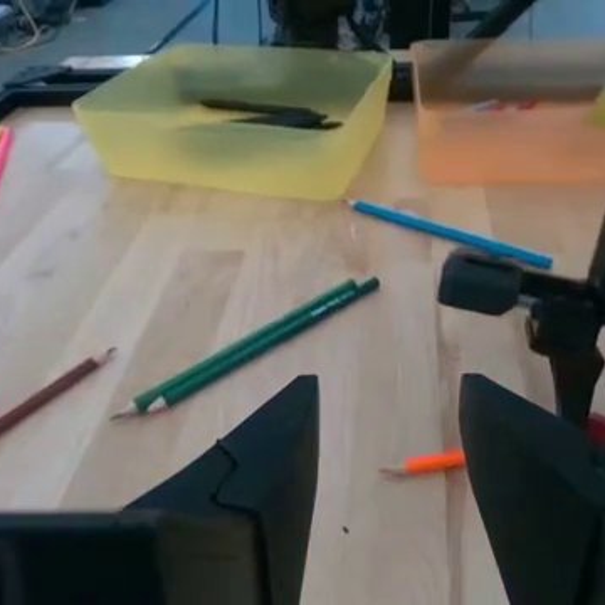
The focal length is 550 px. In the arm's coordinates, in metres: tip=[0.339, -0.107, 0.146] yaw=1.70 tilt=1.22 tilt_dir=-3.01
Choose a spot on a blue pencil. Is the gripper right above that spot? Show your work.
Blue pencil: pixel (447, 232)
Spot straight below the gripper: below the picture
Gap right in the picture ≈ 0.066 m
Gap up in the picture ≈ 0.281 m
Picture right, in the arm's axes = (cos(yaw), sin(yaw)) = (cos(1.70), sin(1.70)) = (-0.129, 0.992)
Picture up, in the arm's axes = (-sin(yaw), cos(yaw)) = (-0.992, -0.129)
Move = gap right × picture right + gap up × picture up = 0.066 × (-0.129, 0.992) + 0.281 × (-0.992, -0.129) = (-0.287, 0.029) m
Goal = tip + move = (0.339, -0.107) + (-0.287, 0.029) = (0.052, -0.078) m
Length of the move = √((-0.287)² + 0.029²) = 0.288 m
Lined up (within 0.02 m)? 0.288 ≥ 0.02, so no
